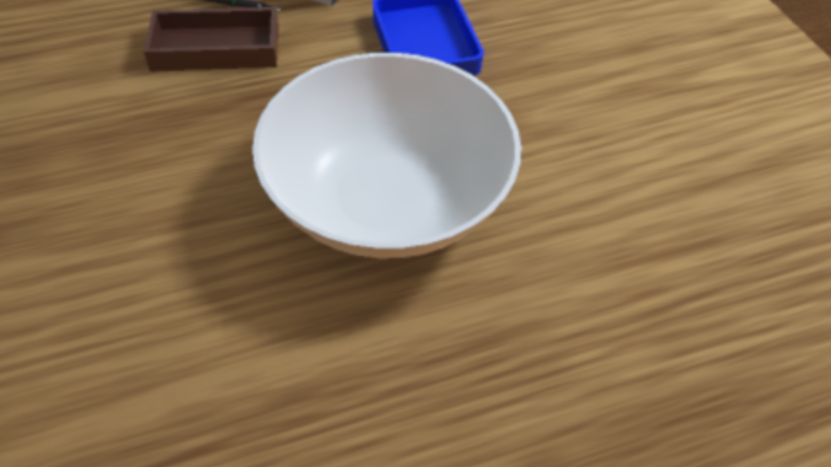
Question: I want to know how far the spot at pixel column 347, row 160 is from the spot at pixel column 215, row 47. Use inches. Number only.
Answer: 5

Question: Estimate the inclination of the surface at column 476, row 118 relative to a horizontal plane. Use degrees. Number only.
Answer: 62

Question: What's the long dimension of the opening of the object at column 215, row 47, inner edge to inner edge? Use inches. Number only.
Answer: 3

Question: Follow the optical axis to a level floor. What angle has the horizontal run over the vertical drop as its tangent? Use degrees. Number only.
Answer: 37

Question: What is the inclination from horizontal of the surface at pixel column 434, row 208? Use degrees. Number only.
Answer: 5

